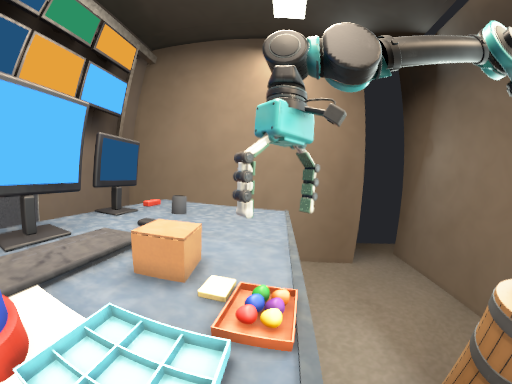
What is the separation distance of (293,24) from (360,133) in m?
1.60

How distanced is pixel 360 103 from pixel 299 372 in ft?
9.25

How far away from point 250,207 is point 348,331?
1424 millimetres

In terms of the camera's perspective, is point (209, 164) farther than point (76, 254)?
Yes

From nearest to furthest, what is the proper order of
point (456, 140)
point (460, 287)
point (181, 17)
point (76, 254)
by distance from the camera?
point (76, 254) → point (460, 287) → point (456, 140) → point (181, 17)

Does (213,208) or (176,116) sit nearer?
(213,208)

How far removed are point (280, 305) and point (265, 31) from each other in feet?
9.94

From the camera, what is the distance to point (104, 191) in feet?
7.33

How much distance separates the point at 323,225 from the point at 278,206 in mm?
591

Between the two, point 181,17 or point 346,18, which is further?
point 181,17

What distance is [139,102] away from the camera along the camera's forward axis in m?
2.67

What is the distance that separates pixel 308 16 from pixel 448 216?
271.9cm

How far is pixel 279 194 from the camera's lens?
251.5 cm

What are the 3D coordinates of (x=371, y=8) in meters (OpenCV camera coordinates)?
(1.244, -1.977, 1.486)

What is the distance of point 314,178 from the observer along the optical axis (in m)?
0.35

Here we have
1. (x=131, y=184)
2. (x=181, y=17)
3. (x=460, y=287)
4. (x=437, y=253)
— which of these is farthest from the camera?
(x=181, y=17)

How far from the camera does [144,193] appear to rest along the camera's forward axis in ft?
8.94

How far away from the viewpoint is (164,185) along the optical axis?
2.68 meters

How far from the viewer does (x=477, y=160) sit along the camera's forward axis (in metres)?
1.21

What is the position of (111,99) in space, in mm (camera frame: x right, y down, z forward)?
(-1514, -969, 1765)

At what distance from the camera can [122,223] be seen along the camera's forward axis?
2.520ft

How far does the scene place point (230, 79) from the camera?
2.51 meters

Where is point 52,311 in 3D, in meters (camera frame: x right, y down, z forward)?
(-0.302, 0.177, 0.181)
